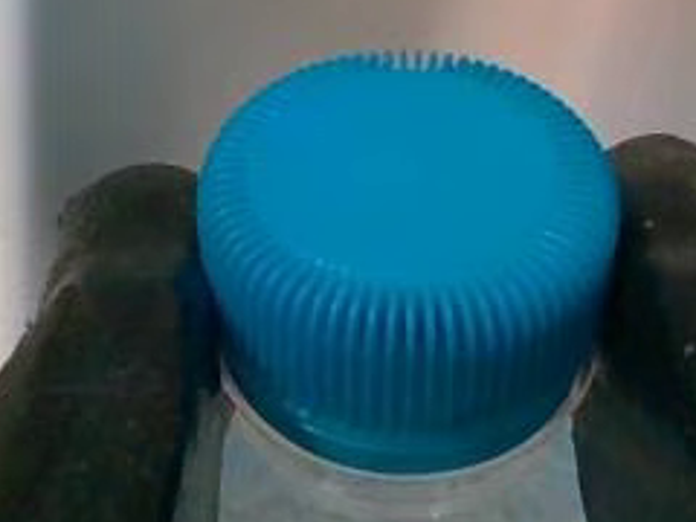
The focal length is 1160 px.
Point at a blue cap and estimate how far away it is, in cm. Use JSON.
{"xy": [407, 210], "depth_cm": 7.9}
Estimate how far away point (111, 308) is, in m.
0.072
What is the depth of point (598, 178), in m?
0.082
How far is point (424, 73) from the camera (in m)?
0.090
